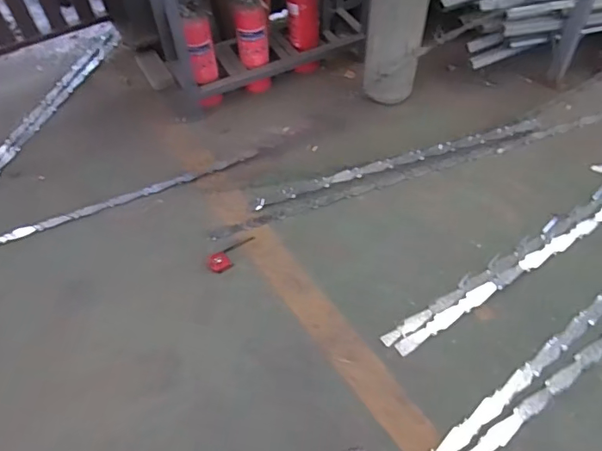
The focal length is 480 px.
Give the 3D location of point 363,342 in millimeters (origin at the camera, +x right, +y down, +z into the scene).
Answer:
(181, 340, 1406)

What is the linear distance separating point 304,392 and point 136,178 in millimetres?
980

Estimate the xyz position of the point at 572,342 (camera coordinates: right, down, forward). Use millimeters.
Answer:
(775, 336, 1380)

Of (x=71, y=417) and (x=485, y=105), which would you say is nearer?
(x=71, y=417)

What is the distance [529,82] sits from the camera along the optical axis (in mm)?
1920

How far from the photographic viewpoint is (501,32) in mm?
1809

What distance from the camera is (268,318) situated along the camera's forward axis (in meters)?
1.429

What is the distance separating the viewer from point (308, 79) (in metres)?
2.038

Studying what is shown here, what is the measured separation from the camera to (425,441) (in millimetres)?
1257

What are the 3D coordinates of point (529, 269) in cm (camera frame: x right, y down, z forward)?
(71.2, 13.8, 150.8)

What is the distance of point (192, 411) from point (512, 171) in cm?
133.4

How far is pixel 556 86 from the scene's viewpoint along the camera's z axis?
6.294 feet

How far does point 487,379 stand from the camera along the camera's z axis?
1338 mm

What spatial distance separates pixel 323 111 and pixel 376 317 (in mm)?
849

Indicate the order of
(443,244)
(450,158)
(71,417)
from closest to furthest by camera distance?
(71,417) < (443,244) < (450,158)

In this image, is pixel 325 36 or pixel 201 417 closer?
pixel 201 417

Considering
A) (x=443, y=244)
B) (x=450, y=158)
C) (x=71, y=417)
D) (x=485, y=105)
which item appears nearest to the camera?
(x=71, y=417)

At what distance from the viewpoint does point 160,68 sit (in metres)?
2.021

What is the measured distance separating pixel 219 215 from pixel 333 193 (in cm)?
41.0

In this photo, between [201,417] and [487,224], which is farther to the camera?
[487,224]

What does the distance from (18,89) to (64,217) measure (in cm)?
72.2

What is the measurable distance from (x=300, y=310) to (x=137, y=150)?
0.896 metres

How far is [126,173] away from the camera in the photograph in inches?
69.60
